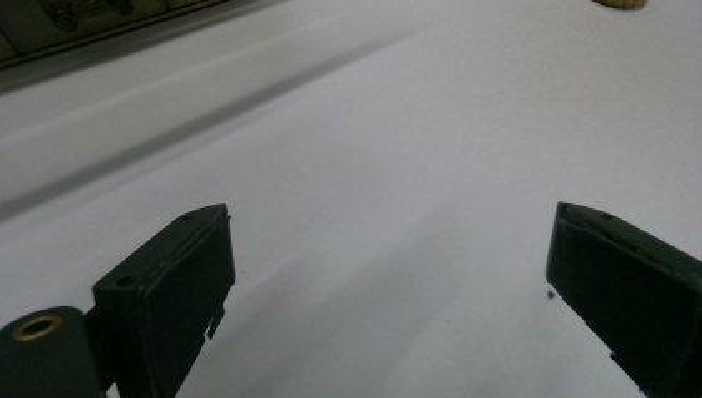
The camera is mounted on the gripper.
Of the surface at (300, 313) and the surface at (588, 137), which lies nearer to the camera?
The surface at (300, 313)

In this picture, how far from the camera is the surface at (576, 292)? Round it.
Approximately 0.08m

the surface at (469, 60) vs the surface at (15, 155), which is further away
The surface at (469, 60)

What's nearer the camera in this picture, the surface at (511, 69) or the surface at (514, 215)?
The surface at (514, 215)

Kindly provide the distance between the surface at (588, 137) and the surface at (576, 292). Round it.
Approximately 0.13m

